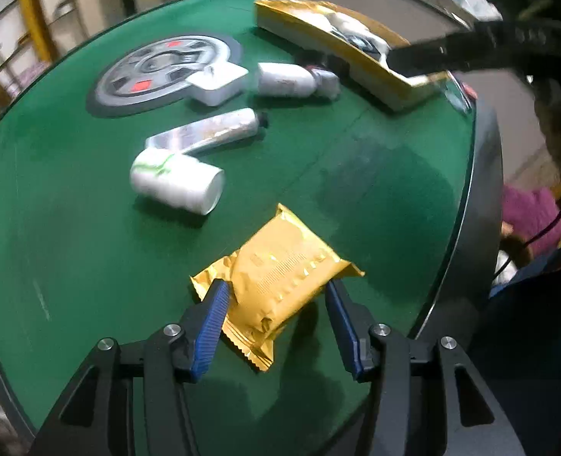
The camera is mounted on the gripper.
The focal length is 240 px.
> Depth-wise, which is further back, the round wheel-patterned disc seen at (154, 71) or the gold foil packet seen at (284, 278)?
round wheel-patterned disc
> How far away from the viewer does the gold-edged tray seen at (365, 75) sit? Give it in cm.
21.6
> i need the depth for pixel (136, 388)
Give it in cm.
10.3
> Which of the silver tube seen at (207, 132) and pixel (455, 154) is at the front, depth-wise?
silver tube seen at (207, 132)
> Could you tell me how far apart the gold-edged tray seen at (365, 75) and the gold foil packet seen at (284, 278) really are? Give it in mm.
240
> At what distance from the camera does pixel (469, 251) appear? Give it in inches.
6.5
